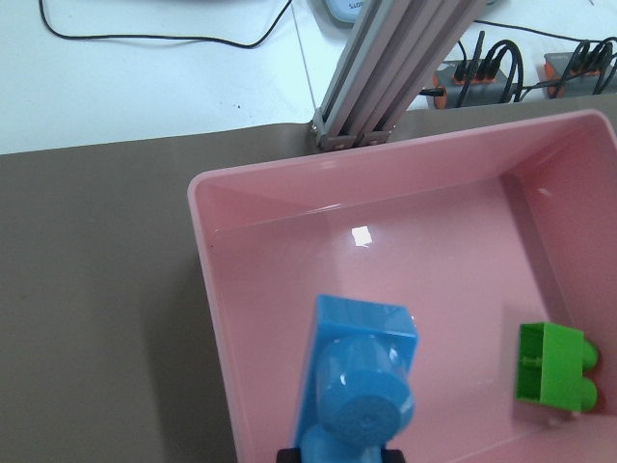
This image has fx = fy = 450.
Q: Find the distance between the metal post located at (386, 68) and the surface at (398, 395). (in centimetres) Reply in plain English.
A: 22.7 cm or so.
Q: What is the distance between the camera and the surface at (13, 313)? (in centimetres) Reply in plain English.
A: I'd estimate 32.6 cm.
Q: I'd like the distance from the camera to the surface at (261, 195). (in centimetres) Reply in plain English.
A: Approximately 32.4 cm.
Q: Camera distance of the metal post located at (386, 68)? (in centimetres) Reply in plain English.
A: It's 30.1 cm away.
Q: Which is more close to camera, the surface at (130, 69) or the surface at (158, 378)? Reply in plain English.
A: The closer one is the surface at (158, 378).
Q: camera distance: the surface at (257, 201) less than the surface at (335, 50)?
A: yep
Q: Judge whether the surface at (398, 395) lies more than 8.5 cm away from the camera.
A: yep
